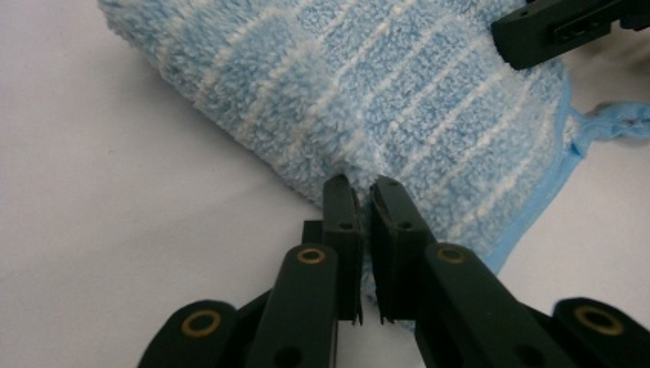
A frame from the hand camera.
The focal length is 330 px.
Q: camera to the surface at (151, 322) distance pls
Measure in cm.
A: roughly 9.8 cm
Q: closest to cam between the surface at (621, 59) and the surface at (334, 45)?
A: the surface at (334, 45)
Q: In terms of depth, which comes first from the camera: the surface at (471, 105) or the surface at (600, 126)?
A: the surface at (471, 105)
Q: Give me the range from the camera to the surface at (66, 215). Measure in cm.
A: roughly 10.3 cm
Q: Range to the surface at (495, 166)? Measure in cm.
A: roughly 12.3 cm
